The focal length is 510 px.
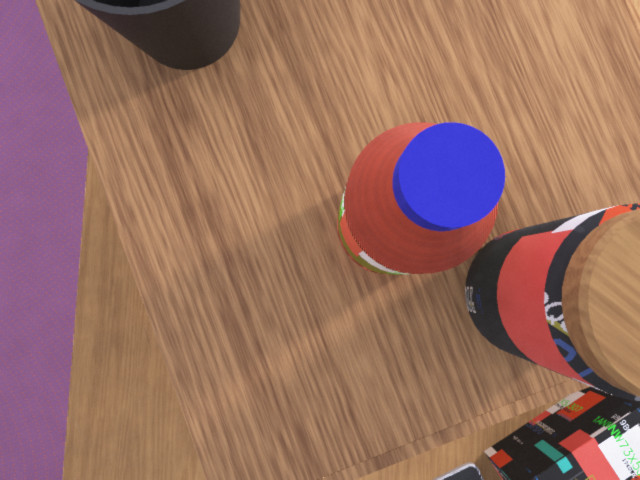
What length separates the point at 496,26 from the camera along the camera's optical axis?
0.950 ft

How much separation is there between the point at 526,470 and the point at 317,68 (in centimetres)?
41.8

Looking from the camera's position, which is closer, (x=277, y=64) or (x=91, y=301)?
(x=277, y=64)

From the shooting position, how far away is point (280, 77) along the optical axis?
28.7 centimetres

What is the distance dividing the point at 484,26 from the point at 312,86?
0.103 m

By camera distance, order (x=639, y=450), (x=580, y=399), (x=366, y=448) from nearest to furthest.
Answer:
(x=366, y=448) < (x=639, y=450) < (x=580, y=399)

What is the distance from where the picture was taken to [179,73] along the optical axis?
287 millimetres

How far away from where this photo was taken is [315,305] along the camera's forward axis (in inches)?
10.97

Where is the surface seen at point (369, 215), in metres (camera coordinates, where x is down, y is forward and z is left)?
(-0.008, 0.175, -0.017)

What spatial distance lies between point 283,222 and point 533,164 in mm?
142

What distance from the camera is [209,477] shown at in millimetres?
272

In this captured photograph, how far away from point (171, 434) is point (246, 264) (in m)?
0.369

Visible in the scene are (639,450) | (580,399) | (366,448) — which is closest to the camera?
(366,448)

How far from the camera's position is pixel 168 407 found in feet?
1.859

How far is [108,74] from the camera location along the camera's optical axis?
0.287m

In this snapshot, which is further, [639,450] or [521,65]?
[639,450]

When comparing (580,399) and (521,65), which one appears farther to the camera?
(580,399)

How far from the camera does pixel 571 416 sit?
524 millimetres

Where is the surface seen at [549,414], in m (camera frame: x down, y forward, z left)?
(0.188, 0.553, -0.248)

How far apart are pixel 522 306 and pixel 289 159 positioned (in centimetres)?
14.7

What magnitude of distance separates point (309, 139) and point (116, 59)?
0.386 ft

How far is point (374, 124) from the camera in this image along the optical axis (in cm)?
28.6

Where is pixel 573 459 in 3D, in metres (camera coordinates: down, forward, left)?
(0.200, 0.467, -0.231)
